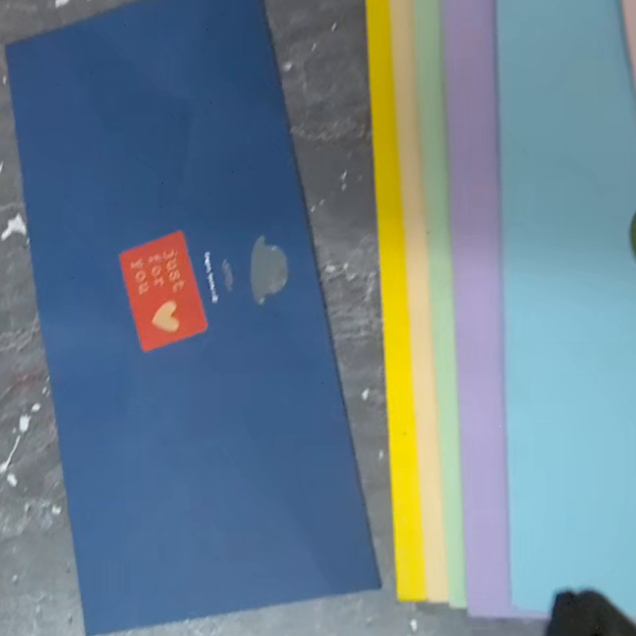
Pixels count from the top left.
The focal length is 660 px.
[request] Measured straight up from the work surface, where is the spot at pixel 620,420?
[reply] ~0.0 cm.
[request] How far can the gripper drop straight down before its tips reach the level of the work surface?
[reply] ~14.4 cm.
